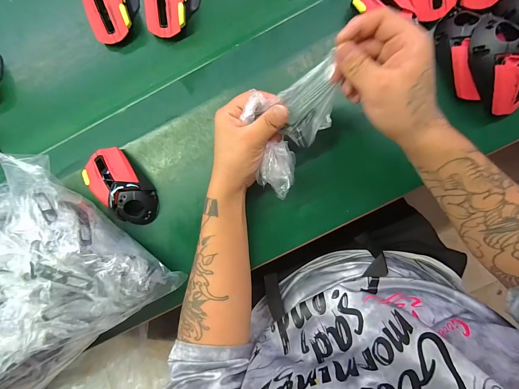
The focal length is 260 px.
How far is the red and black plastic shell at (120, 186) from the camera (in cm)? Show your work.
Opposite edges: (92, 155), (153, 221)
Physical span ≈ 13.0 cm
Span in the image = √((153 - 92)² + (221 - 155)²) = 90 px
Distance = focal length × physical span / span in the image = 260 × 13.0 / 90 = 37.6 cm
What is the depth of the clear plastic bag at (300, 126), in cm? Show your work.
Opposite edges: (333, 50), (256, 174)
Physical span ≈ 17.0 cm
Span in the image = √((333 - 256)² + (174 - 50)²) = 146 px
Distance = focal length × physical span / span in the image = 260 × 17.0 / 146 = 30.3 cm
